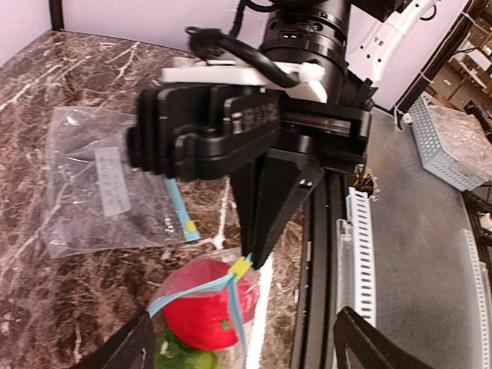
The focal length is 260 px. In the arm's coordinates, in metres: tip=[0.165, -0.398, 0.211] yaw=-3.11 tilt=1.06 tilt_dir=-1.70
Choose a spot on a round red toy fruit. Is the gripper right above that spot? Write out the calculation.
Round red toy fruit: at (197, 318)
Going straight down, the gripper lands at: (209, 336)
Gap right in the image ≈ -0.010 m
Gap up in the image ≈ 0.012 m
Image right, in the arm's axes = (cos(yaw), sin(yaw)) = (cos(-3.11), sin(-3.11)) = (-1.000, -0.032)
Image up, in the arm's axes = (-sin(yaw), cos(yaw)) = (0.032, -1.000)
Move = gap right × image right + gap up × image up = -0.010 × (-1.000, -0.032) + 0.012 × (0.032, -1.000) = (0.010, -0.012) m
Goal = tip + move = (0.165, -0.398) + (0.010, -0.012) = (0.175, -0.410) m
Distance to move = √(0.010² + (-0.012)²) = 0.016 m
Lined up (within 0.02 m)? 0.016 < 0.02, so yes
